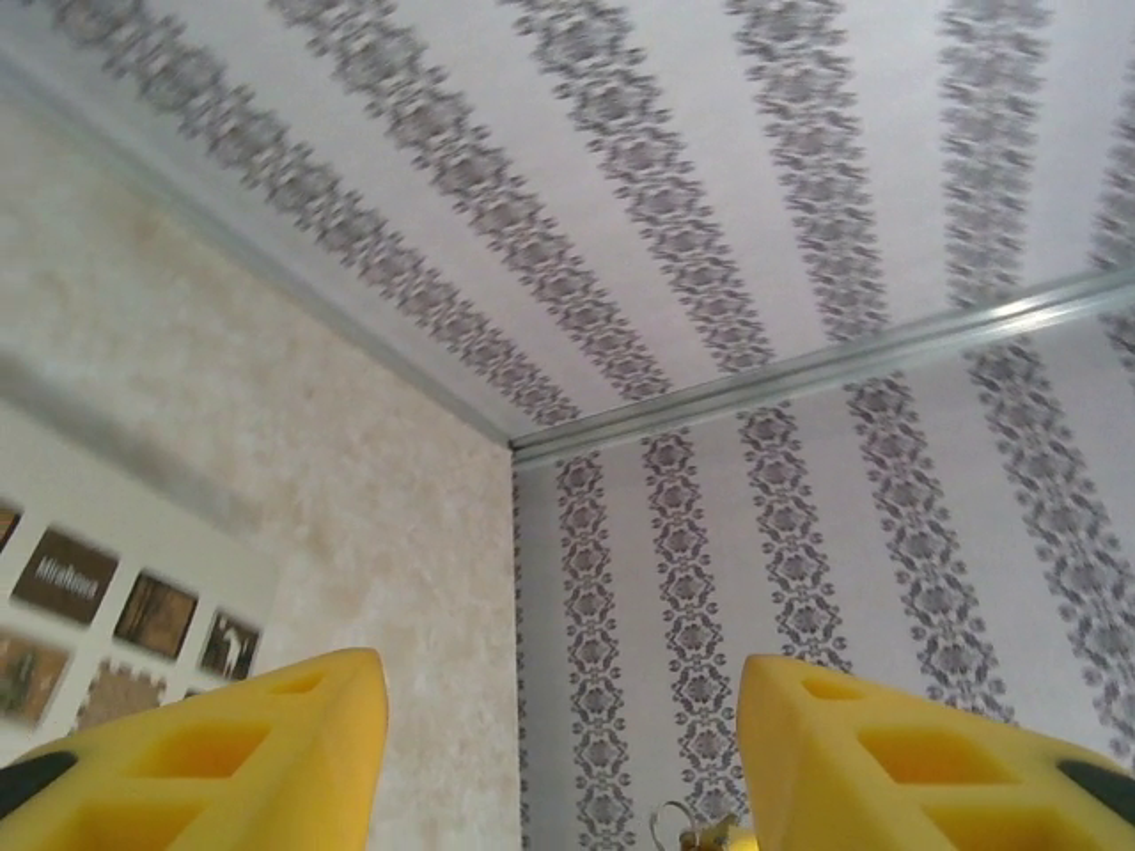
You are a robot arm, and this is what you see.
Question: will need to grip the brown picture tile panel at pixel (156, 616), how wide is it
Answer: 35 millimetres

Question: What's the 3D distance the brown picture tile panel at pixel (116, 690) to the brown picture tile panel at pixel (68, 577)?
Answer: 61 millimetres

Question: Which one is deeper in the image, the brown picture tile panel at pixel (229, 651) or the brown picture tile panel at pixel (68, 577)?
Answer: The brown picture tile panel at pixel (229, 651)

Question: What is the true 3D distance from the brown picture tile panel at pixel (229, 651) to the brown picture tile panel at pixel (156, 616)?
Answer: 50 millimetres

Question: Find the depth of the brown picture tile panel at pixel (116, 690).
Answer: 342 millimetres

